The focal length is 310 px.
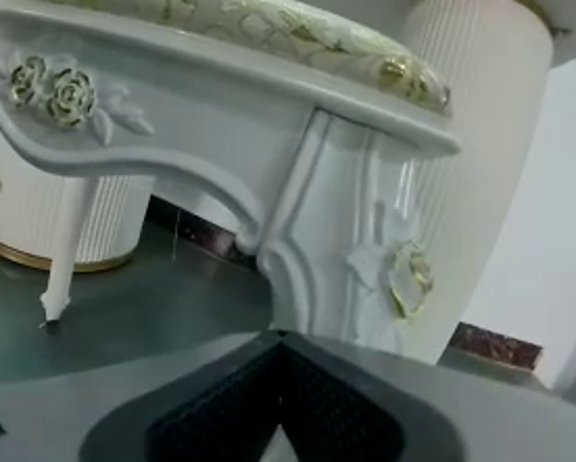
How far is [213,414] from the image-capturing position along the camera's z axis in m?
0.08

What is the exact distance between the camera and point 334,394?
0.08 meters

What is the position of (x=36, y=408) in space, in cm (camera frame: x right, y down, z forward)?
(-5.6, 4.3, 5.7)

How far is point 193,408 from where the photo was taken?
0.07 metres

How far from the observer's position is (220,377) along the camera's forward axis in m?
0.08

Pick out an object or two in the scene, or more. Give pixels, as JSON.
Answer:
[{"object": "stool", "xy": [195, 51]}]

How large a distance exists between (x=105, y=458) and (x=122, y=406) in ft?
0.06

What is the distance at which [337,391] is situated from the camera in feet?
0.27

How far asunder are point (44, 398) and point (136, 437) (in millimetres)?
28

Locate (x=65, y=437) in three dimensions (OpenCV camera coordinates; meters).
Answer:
(-0.044, 0.043, 0.051)

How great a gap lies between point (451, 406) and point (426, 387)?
0.033ft

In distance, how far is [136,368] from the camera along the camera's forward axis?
8.4 centimetres

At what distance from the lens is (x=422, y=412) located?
0.07 meters

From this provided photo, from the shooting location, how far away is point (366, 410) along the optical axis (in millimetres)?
73
